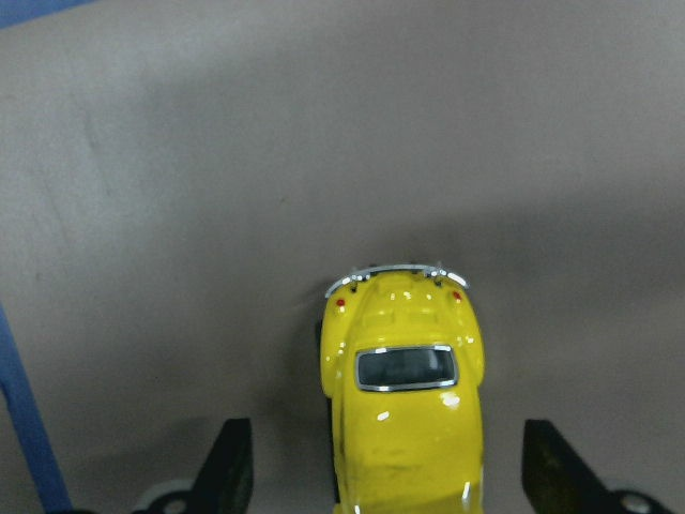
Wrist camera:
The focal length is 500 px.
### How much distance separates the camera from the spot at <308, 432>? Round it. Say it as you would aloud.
seven inches

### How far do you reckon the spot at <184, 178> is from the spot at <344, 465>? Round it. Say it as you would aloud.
four inches

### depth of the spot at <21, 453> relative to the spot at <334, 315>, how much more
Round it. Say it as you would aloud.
one inch

